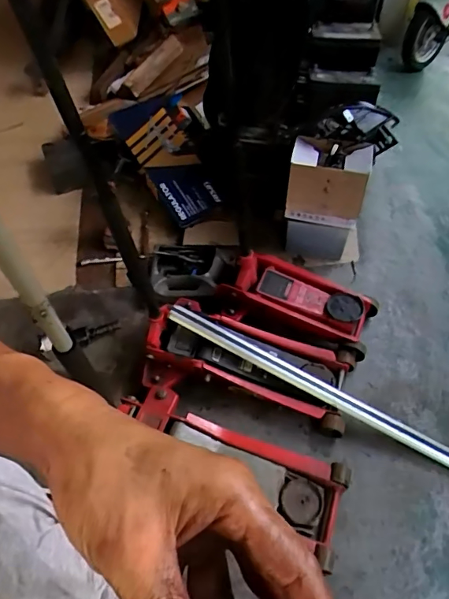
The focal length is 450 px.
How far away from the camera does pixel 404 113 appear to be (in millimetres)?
1899

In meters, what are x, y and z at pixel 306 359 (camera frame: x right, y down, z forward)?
(0.246, 0.182, 1.369)

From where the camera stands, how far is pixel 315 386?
1.290 m

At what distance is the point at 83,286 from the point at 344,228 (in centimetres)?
94.6

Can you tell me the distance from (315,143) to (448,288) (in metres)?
0.674

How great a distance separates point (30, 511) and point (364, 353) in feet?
3.897

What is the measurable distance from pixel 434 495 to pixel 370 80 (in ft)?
3.914

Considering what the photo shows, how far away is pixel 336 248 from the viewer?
1.583m

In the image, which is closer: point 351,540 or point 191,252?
point 351,540

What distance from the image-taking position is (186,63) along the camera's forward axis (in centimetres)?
197.5

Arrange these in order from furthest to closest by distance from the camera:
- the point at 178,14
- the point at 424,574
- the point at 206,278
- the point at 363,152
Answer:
the point at 178,14, the point at 206,278, the point at 363,152, the point at 424,574

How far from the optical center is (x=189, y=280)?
1.548 meters

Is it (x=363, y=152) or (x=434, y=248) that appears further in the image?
(x=434, y=248)

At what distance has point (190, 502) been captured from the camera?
7.36 inches

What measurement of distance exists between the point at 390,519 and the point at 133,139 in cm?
155.8

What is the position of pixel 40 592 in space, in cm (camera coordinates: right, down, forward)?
(-12.7, 20.2, 31.3)

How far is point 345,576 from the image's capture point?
108.6cm

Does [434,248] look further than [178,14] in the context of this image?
No

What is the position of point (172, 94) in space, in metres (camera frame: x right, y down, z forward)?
(-0.212, -0.845, 1.869)

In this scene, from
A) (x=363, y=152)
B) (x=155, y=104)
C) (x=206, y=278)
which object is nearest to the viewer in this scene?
(x=363, y=152)

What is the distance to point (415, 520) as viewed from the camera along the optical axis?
46.10 inches

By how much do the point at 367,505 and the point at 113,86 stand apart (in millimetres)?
2092

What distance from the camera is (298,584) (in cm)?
17.7
